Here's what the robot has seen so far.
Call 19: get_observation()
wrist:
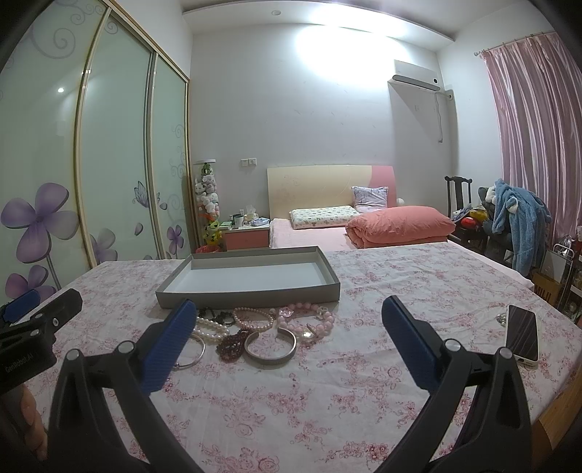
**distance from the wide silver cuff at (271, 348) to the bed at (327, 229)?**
Approximately 5.8 ft

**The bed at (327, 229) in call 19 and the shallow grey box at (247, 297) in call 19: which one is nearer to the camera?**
The shallow grey box

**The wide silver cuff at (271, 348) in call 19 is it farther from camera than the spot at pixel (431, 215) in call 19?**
Nope

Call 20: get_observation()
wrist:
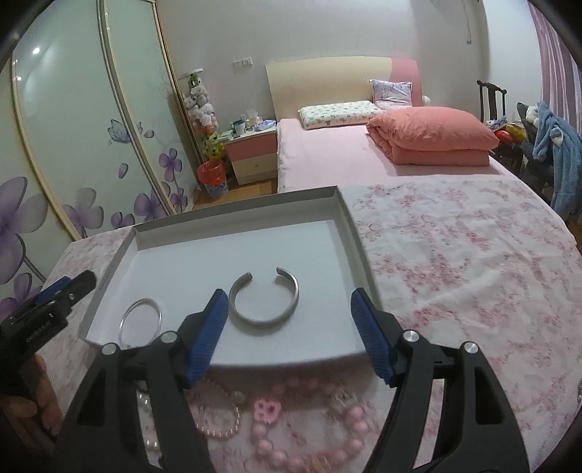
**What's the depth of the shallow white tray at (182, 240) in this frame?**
Approximately 1.0 ft

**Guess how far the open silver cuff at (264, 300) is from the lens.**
Approximately 0.7 ft

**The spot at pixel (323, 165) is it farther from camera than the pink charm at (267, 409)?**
Yep

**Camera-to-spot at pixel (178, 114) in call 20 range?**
Approximately 5.7 ft

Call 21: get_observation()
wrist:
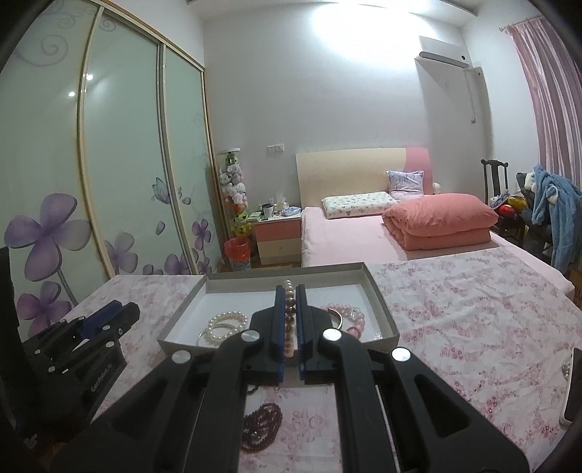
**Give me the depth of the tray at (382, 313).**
Approximately 1.0 ft

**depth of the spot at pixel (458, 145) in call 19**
Approximately 7.6 ft

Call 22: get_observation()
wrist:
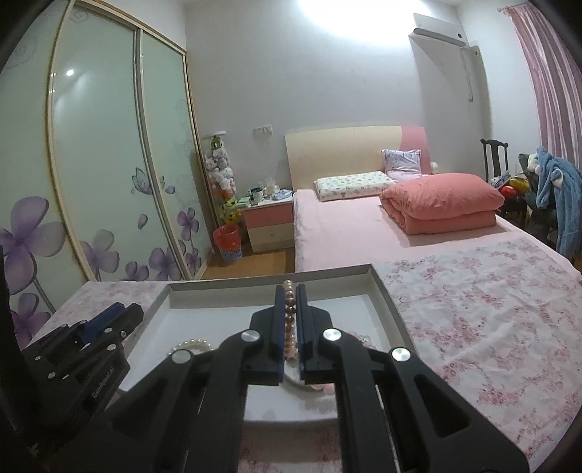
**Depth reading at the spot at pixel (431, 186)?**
Approximately 3.4 ft

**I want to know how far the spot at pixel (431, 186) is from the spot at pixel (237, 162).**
Approximately 5.8 ft

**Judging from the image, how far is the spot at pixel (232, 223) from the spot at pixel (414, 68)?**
Approximately 8.6 ft

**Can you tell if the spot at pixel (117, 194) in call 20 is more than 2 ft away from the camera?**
Yep

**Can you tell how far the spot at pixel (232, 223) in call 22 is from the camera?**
Approximately 7.0 ft

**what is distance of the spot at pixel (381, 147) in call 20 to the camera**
Approximately 3.8 ft

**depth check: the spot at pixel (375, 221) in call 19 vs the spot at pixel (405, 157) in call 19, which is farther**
The spot at pixel (405, 157) in call 19

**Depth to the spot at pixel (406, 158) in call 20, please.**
Approximately 3.1 ft

